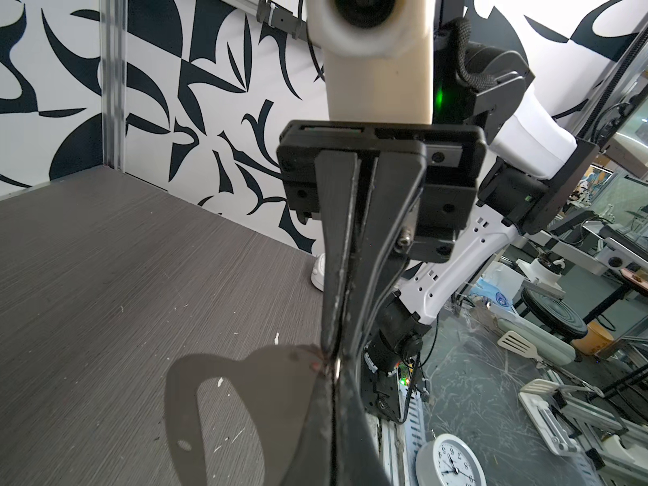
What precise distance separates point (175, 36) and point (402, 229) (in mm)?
738

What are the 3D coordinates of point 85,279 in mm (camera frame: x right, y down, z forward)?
(-386, 55, 455)

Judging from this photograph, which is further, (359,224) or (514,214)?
(514,214)

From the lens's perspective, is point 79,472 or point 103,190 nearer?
point 79,472

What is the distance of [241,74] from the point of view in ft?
2.040

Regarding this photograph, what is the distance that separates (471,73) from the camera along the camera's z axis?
7.50 inches

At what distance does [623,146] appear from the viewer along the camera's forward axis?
0.483 meters

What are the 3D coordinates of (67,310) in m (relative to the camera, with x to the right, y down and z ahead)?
(-0.371, 0.091, 0.409)

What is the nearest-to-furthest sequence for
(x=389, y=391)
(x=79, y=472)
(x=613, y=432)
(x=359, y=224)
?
(x=359, y=224) → (x=79, y=472) → (x=389, y=391) → (x=613, y=432)

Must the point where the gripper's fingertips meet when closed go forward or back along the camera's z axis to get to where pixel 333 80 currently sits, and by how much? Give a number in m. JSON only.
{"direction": "forward", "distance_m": 0.018}

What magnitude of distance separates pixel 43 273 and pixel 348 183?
1.825 ft

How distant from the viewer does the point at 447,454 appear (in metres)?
0.399

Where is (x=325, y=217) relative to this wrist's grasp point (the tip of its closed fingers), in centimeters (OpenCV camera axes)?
(-0.1, -5.7, 1.4)

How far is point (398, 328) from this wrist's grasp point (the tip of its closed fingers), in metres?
0.382

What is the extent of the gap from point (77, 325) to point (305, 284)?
389mm

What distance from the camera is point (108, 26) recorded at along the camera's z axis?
0.592m

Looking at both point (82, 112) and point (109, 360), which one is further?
point (82, 112)

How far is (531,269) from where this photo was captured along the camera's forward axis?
3.749 ft

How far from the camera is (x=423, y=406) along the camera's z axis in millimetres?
494

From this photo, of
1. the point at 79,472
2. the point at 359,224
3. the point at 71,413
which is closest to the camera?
the point at 359,224

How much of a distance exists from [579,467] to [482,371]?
203mm

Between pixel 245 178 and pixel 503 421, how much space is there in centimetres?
77.5

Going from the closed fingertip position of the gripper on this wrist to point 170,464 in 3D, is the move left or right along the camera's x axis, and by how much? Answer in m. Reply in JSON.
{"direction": "left", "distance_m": 0.176}

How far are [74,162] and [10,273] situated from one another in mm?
354

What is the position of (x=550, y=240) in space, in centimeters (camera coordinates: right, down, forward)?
(55.9, -0.6, 65.2)

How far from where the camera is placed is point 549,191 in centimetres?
33.1

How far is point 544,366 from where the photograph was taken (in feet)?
2.298
